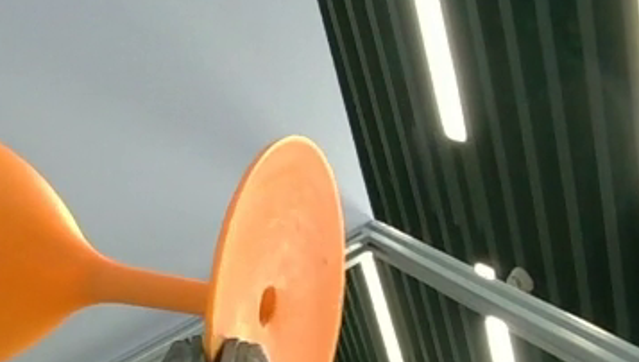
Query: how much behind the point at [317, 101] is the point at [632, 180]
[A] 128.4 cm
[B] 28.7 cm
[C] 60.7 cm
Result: A
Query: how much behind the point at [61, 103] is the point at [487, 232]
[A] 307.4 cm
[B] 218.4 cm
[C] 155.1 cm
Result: B
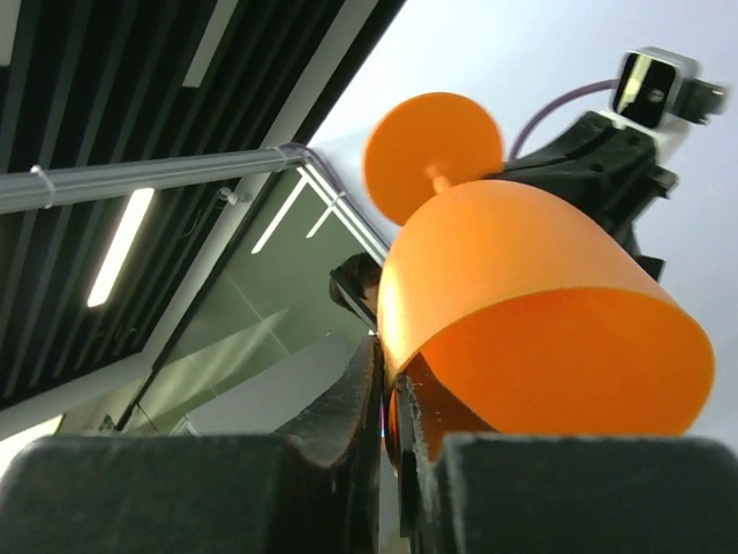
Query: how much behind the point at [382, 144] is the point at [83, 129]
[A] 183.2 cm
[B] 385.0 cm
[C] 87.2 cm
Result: A
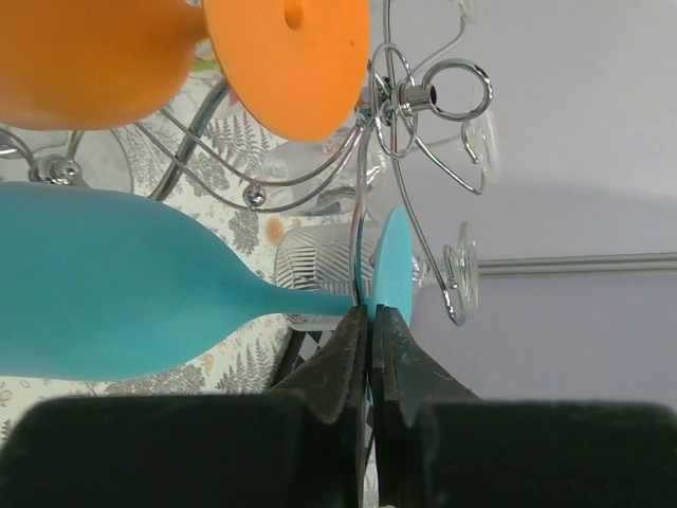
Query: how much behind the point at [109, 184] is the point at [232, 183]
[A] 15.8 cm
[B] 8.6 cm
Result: A
